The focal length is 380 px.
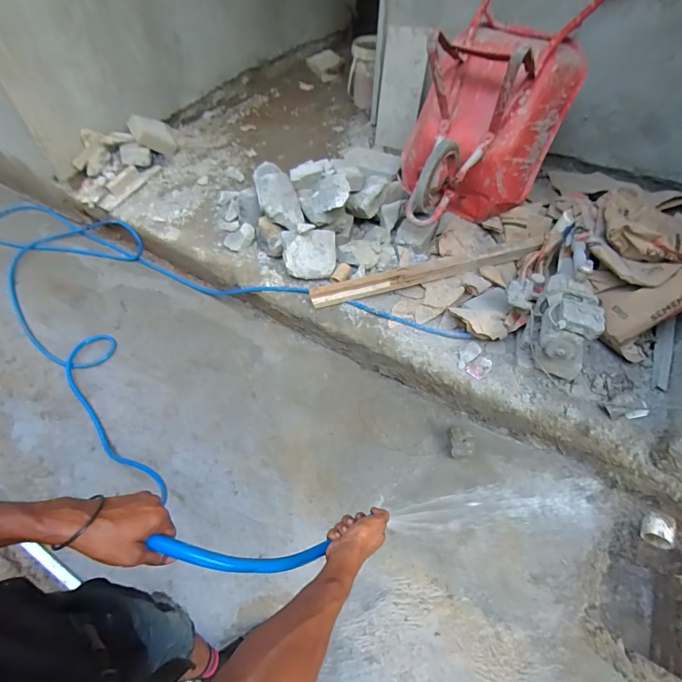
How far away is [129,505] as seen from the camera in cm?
42.1

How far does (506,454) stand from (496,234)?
979 mm

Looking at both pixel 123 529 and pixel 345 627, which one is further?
pixel 345 627

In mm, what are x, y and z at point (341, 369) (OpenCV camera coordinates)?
(4, 124, 1632)

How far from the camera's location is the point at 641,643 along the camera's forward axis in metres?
1.287

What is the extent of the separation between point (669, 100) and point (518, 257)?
2.945 ft

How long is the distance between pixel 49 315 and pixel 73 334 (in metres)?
0.180

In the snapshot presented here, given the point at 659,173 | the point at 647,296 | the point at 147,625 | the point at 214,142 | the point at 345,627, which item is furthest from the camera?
the point at 214,142

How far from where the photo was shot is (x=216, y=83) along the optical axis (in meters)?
2.295

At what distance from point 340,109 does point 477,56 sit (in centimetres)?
117.3

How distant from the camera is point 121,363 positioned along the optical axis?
63.70 inches

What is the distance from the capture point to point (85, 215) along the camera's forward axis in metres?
2.006

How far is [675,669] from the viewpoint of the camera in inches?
44.93

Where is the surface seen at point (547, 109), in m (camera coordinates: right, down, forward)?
(0.798, -0.895, 1.462)

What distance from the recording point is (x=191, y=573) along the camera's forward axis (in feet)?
3.871

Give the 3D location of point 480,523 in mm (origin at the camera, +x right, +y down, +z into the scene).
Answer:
(291, 379, 789)

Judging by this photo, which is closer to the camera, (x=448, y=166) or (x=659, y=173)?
(x=448, y=166)

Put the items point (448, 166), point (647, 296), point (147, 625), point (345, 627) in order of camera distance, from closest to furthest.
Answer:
point (147, 625)
point (345, 627)
point (647, 296)
point (448, 166)

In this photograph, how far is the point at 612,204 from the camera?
149.4 centimetres

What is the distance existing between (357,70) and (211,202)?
1.199 m

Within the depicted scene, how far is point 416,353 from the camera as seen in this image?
1467mm

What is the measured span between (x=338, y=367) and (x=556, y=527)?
0.954m

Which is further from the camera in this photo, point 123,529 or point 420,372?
point 420,372
